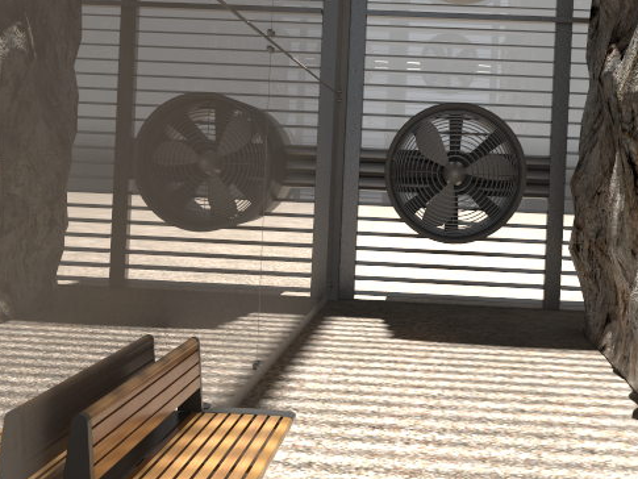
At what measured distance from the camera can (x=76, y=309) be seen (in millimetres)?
4154

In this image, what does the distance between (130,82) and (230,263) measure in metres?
2.67

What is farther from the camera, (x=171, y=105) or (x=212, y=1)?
(x=212, y=1)

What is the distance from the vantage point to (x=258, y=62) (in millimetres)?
7876

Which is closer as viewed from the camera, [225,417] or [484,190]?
[225,417]

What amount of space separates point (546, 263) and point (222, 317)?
318 inches

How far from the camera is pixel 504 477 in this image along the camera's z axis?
6372 mm

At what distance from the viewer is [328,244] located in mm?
13804

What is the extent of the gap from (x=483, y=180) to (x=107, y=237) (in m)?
10.4

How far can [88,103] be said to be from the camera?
4.14 metres

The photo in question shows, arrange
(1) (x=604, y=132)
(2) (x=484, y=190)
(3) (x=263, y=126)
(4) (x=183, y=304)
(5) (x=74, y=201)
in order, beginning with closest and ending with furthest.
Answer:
(5) (x=74, y=201) < (4) (x=183, y=304) < (3) (x=263, y=126) < (1) (x=604, y=132) < (2) (x=484, y=190)

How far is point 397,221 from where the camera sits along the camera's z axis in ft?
47.4

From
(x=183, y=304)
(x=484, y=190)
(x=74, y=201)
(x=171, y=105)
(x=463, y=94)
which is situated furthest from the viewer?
(x=463, y=94)

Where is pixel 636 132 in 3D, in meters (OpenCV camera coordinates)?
(2.39, -0.81, 8.66)

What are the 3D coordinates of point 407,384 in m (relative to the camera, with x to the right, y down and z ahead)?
(0.68, 1.11, 8.98)

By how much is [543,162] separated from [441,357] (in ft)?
15.6

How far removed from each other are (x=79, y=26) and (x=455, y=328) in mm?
8817

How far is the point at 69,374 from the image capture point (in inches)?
162

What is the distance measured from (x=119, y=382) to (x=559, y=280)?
10.3m

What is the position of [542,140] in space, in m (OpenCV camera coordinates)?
(2.80, -1.24, 14.44)

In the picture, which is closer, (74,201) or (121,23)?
(74,201)

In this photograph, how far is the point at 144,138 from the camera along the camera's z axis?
16.2 ft

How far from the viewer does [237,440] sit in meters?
5.15
